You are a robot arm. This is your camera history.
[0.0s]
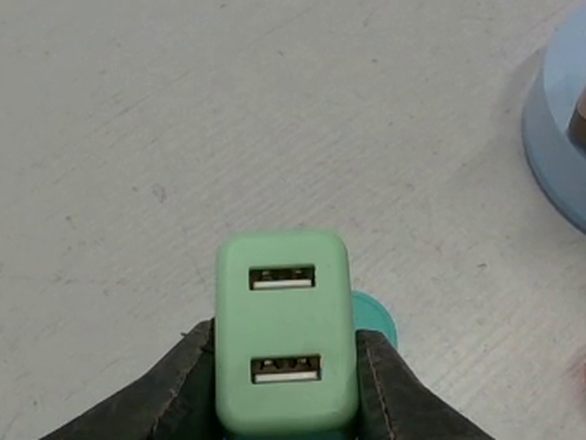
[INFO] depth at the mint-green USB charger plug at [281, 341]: 12.2 centimetres
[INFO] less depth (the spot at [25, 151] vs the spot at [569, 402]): the spot at [569, 402]
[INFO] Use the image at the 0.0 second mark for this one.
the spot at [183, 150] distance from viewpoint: 25.8 centimetres
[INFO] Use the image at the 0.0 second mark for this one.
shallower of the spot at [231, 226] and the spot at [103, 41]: the spot at [231, 226]
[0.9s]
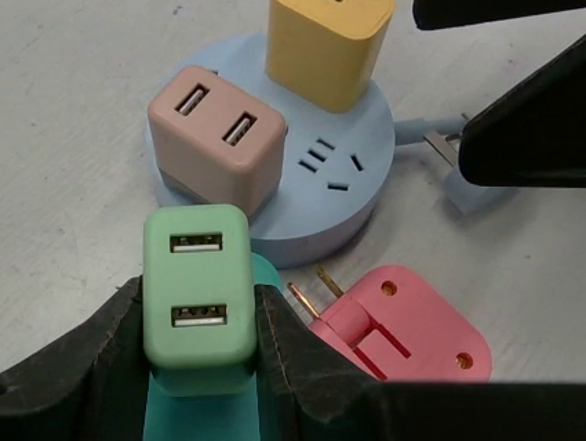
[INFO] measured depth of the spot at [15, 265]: 21.2 centimetres
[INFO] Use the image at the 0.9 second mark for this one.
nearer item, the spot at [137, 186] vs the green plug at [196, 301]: the green plug at [196, 301]
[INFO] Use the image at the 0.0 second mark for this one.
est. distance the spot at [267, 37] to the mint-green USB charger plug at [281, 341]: 18.7 centimetres
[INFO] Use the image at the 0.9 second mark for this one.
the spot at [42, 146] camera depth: 23.8 centimetres
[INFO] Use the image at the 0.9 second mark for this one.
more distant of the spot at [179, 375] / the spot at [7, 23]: the spot at [7, 23]
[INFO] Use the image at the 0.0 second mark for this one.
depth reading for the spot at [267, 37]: 28.2 centimetres
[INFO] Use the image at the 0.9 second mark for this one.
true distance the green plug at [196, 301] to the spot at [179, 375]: 1.7 centimetres
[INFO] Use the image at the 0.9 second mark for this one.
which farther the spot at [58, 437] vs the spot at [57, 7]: the spot at [57, 7]
